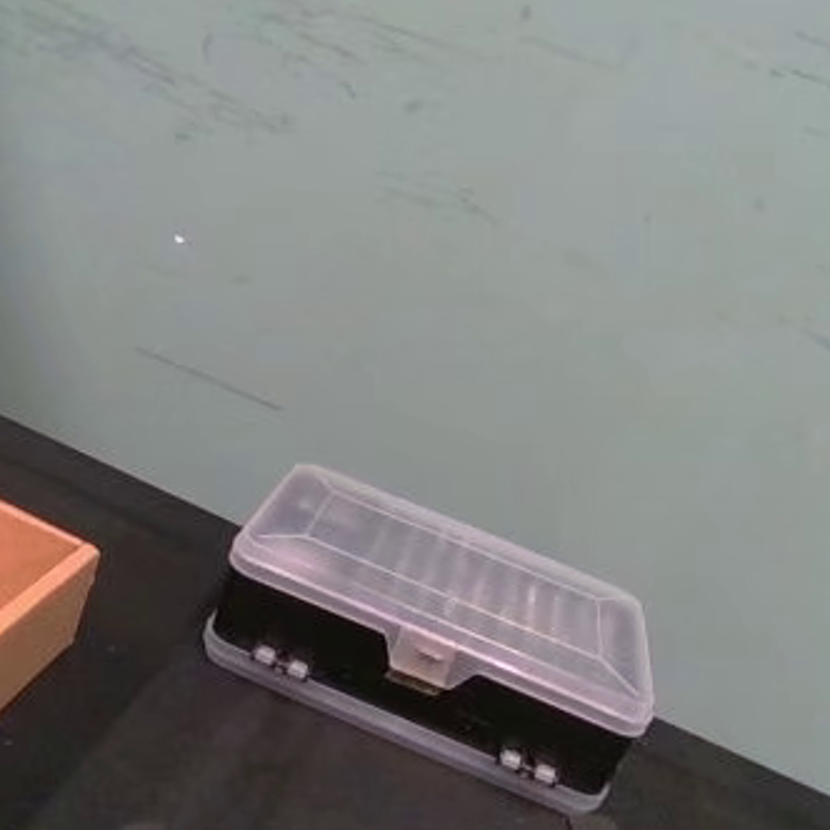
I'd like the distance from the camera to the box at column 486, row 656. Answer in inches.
Seen from the camera, the box at column 486, row 656 lies at a depth of 13.1 in.
